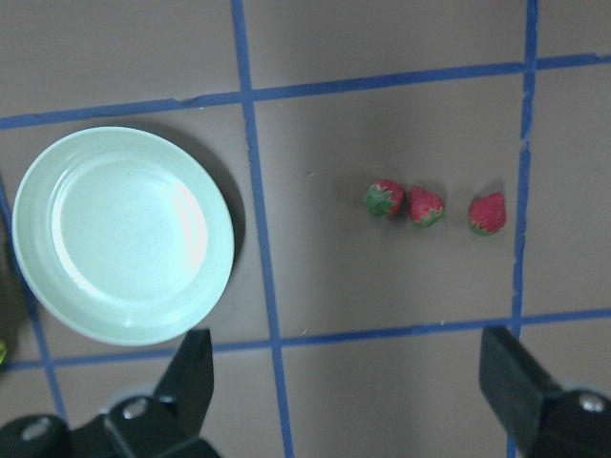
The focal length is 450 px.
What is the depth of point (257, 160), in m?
0.398
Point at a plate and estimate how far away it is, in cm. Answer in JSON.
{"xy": [124, 231], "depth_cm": 41.1}
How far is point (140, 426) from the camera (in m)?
0.092
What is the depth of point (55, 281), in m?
0.413
